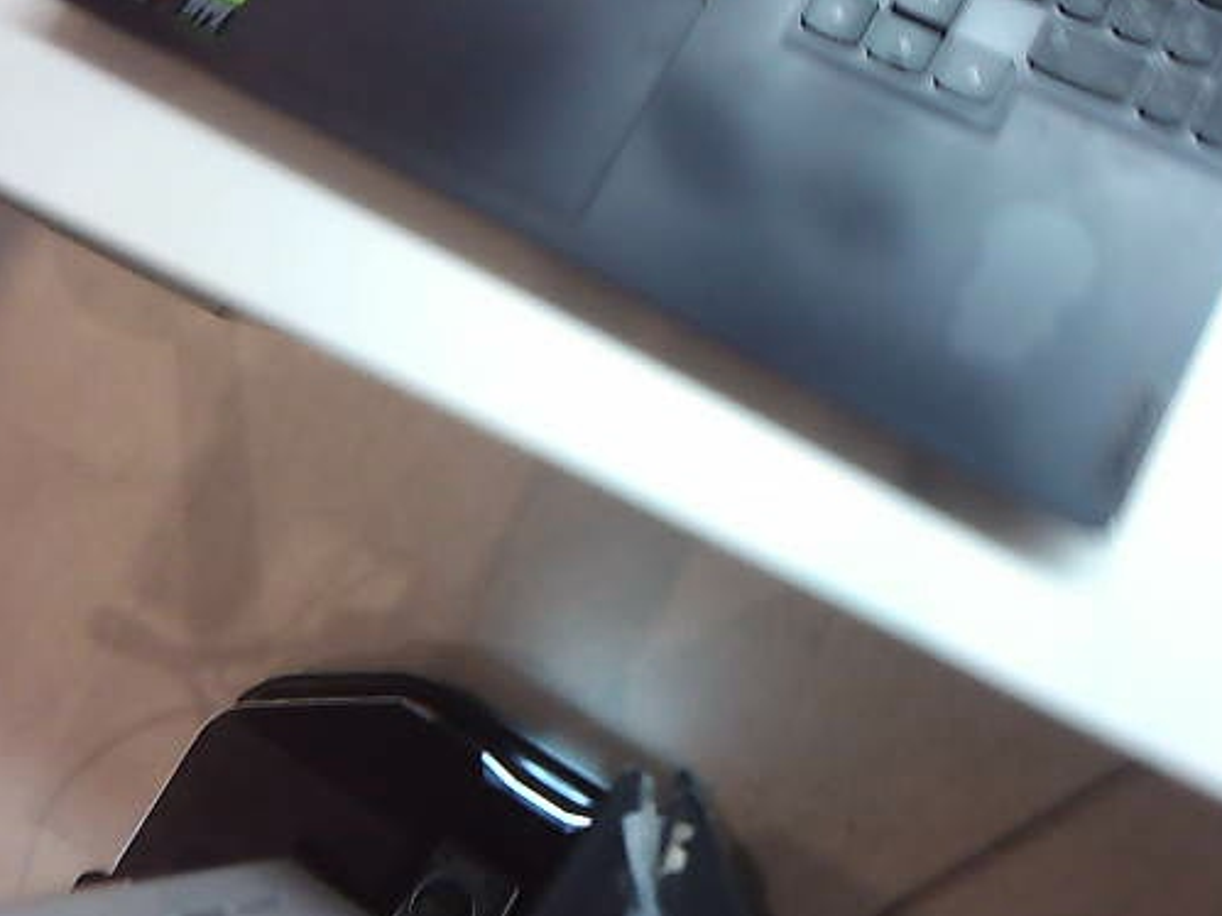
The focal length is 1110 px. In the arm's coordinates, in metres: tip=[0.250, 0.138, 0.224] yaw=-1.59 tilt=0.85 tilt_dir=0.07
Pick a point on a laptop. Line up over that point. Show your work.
Laptop: at (899, 64)
Spot straight below the gripper: (863, 694)
Gap right in the image ≈ 0.027 m
Gap up in the image ≈ 0.172 m
Image right, in the arm's axes = (cos(yaw), sin(yaw)) = (cos(-1.59), sin(-1.59)) = (-0.019, -1.000)
Image up, in the arm's axes = (-sin(yaw), cos(yaw)) = (1.000, -0.019)
Move = gap right × image right + gap up × image up = 0.027 × (-0.019, -1.000) + 0.172 × (1.000, -0.019) = (0.171, -0.030) m
Target = tip + move = (0.250, 0.138) + (0.171, -0.030) = (0.421, 0.108) m
Distance to move = √(0.171² + (-0.030)²) = 0.174 m
Lined up before moving (within 0.02 m)? 0.174 ≥ 0.02, so no
